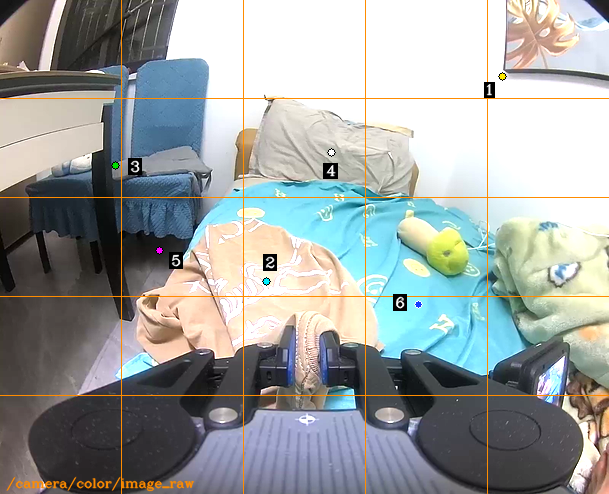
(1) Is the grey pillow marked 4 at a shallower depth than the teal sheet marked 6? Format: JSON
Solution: {"answer": false}
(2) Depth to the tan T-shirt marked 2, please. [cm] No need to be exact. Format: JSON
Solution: {"answer_cm": 33}
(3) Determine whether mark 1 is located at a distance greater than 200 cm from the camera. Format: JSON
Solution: {"answer": false}
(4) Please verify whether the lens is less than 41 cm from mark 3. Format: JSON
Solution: {"answer": false}
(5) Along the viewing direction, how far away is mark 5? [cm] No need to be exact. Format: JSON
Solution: {"answer_cm": 125}
